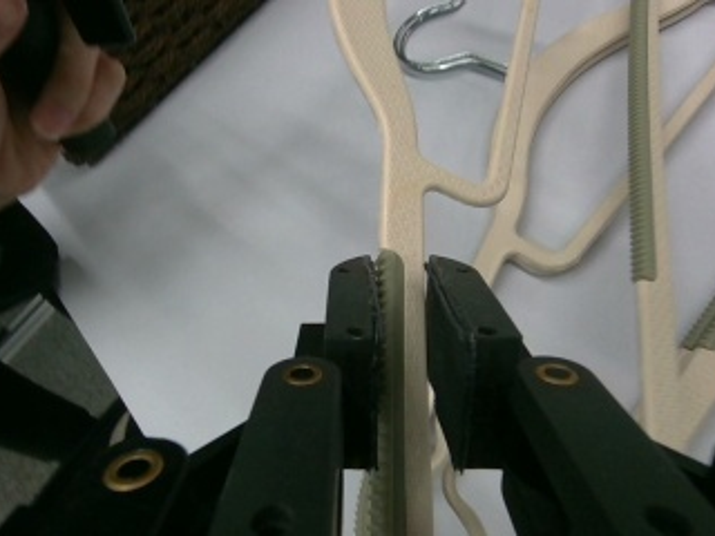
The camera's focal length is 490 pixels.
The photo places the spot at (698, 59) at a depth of 20 centimetres.
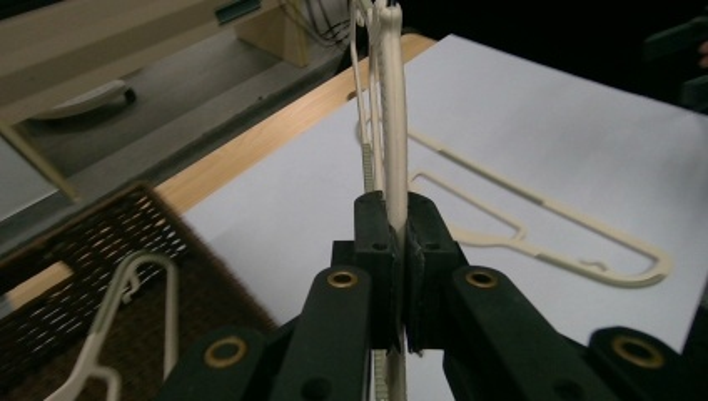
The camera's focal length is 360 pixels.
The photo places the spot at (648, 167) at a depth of 46 centimetres.
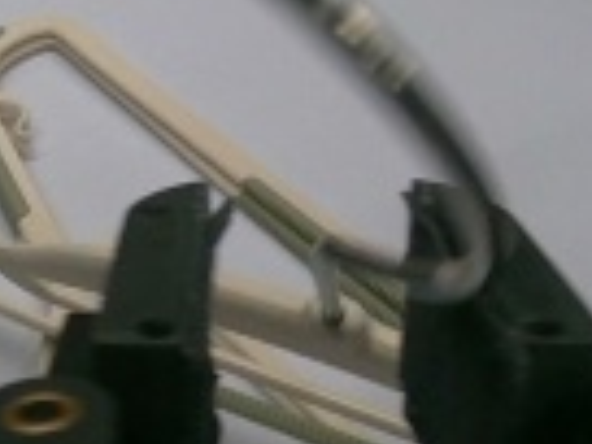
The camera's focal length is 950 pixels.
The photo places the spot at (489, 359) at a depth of 9 centimetres.
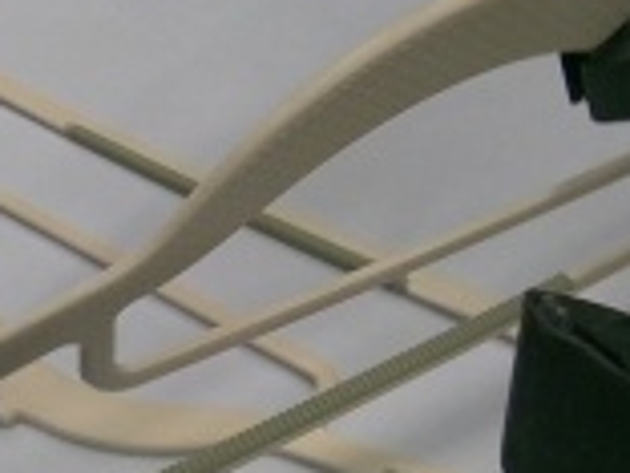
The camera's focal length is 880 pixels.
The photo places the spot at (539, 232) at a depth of 34 centimetres.
